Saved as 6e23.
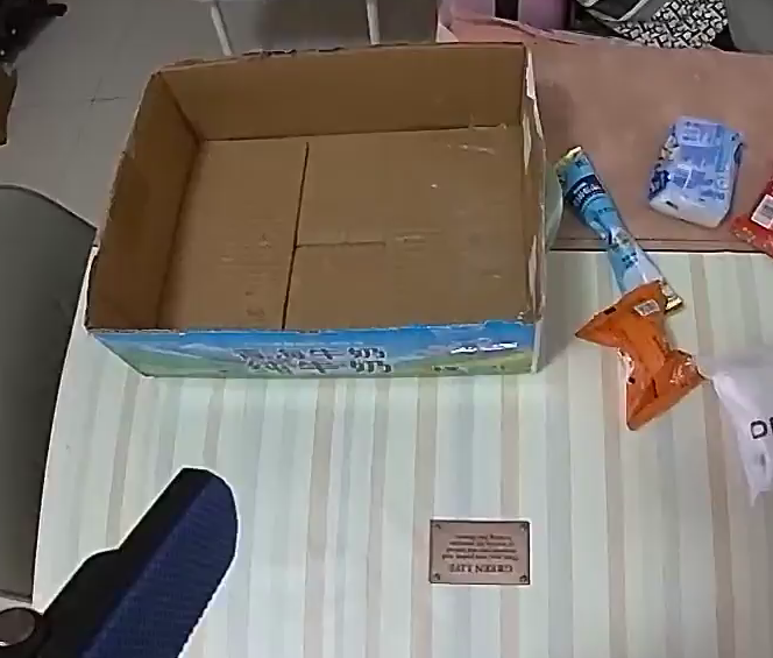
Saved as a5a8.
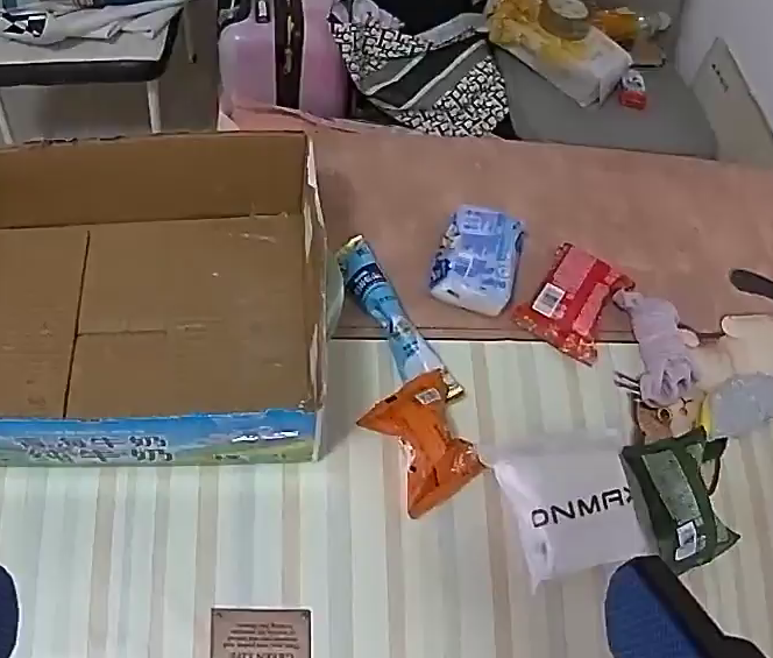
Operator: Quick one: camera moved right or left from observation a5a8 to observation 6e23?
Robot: Left.
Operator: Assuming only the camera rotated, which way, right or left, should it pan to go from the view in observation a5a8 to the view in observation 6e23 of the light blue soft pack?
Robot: Left.
